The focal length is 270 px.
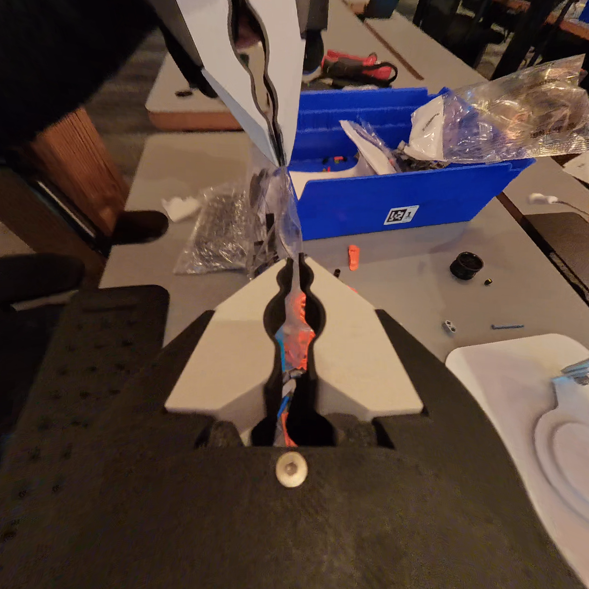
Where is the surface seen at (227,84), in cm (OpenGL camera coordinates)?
(-3.7, 11.7, -14.4)

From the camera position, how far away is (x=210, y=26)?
0.13 metres

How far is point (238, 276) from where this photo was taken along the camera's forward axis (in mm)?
328

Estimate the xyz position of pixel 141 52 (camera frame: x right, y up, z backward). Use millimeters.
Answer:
(-1571, 2493, -2654)

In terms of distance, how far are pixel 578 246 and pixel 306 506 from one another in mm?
537

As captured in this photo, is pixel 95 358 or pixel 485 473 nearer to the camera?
pixel 485 473

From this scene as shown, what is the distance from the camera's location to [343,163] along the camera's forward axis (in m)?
0.46

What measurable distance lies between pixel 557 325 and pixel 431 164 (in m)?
0.27

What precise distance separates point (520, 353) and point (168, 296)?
1.271ft

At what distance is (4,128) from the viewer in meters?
0.27

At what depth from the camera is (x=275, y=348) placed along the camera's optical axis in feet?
0.26

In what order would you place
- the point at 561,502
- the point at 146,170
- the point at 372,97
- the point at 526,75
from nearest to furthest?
1. the point at 561,502
2. the point at 526,75
3. the point at 372,97
4. the point at 146,170

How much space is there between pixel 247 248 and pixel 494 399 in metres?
0.31

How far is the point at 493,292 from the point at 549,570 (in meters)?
0.36

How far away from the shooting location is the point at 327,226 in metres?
0.34

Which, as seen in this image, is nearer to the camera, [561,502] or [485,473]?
[485,473]

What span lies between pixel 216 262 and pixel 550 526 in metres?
0.39

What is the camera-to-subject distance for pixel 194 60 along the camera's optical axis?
0.14 m

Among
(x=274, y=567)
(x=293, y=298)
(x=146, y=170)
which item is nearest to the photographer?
(x=274, y=567)

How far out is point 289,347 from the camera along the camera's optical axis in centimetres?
25.2

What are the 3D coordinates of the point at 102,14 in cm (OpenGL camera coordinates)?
(-14.8, 21.5, -19.7)

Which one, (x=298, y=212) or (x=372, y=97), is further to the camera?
(x=372, y=97)

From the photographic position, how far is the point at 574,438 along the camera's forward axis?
238 mm
